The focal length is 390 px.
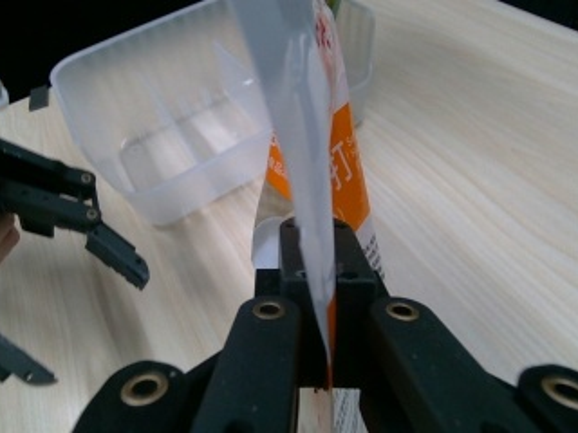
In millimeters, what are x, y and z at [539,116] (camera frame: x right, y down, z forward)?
(215, -86, 345)

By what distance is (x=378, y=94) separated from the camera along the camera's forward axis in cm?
38.7

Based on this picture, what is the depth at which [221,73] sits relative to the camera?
39.0 cm

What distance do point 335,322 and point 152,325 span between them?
0.718 feet

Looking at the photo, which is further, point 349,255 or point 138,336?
point 138,336

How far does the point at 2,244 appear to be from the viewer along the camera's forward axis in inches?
8.56

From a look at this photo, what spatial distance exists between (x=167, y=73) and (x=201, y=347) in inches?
9.91

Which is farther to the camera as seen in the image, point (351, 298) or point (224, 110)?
point (224, 110)

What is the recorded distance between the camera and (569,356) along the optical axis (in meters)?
0.225

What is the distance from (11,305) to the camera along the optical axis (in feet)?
0.935

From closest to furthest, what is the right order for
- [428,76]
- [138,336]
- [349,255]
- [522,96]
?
[349,255]
[138,336]
[522,96]
[428,76]

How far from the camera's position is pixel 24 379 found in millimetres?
164

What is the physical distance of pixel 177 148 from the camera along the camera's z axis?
37.1 centimetres

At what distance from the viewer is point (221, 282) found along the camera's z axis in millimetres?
279

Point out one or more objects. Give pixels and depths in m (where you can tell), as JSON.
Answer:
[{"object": "container", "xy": [161, 116], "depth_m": 0.384}, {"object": "pouch", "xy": [315, 136]}]

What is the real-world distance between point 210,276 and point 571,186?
27.3cm

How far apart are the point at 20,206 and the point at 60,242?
0.448 feet

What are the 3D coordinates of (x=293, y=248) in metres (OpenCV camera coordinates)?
(0.001, 0.007, 0.092)
